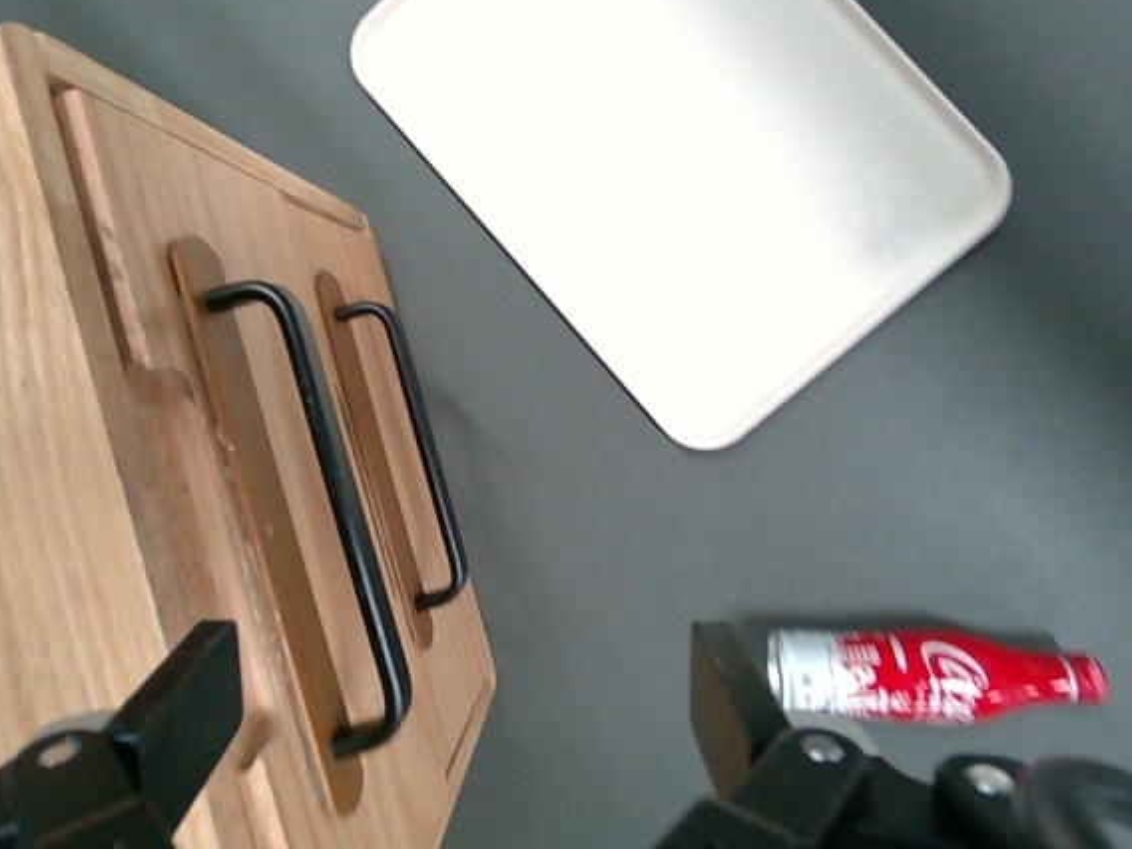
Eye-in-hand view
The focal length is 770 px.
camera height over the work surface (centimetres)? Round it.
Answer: 53
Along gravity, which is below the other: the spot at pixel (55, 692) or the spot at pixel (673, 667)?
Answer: spot at pixel (673, 667)
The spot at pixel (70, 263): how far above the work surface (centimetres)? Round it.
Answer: 32
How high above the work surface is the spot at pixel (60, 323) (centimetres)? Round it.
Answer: 32
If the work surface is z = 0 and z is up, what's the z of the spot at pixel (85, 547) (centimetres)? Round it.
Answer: 33
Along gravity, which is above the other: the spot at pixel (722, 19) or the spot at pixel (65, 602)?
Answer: spot at pixel (65, 602)
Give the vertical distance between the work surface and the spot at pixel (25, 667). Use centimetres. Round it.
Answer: 32
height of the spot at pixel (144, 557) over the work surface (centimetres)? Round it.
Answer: 33
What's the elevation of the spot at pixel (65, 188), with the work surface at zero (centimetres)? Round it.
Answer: 31
